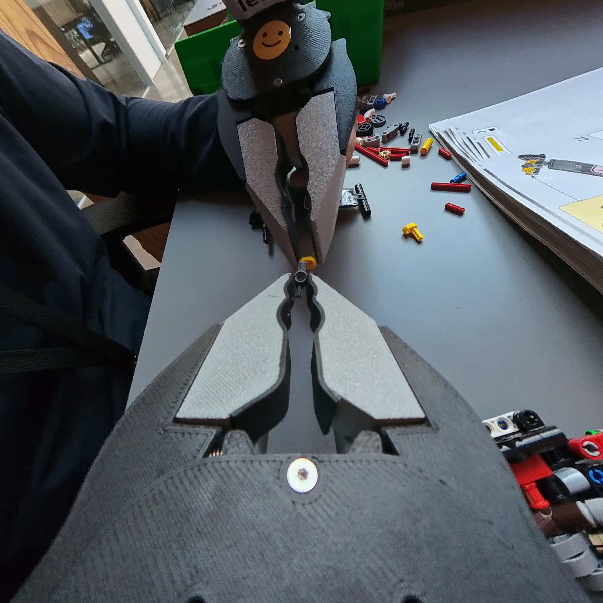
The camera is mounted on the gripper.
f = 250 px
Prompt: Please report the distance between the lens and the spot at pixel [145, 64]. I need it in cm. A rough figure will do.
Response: Approximately 335 cm.

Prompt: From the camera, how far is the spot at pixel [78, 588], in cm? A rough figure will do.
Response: Approximately 4 cm.

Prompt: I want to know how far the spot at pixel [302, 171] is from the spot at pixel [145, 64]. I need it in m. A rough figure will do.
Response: Approximately 4.83 m.

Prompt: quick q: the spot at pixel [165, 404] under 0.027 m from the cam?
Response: No.

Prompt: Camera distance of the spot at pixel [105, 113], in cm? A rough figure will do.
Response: Approximately 27 cm.

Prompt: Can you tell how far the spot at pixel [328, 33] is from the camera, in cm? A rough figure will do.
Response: Approximately 15 cm.

